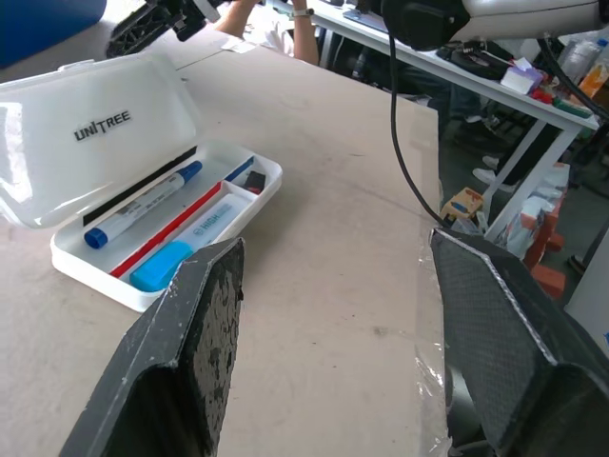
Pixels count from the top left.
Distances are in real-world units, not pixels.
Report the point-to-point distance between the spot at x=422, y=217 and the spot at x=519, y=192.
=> about 121.0 cm
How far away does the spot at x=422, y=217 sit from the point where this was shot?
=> about 37.9 cm
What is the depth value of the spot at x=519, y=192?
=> about 138.0 cm
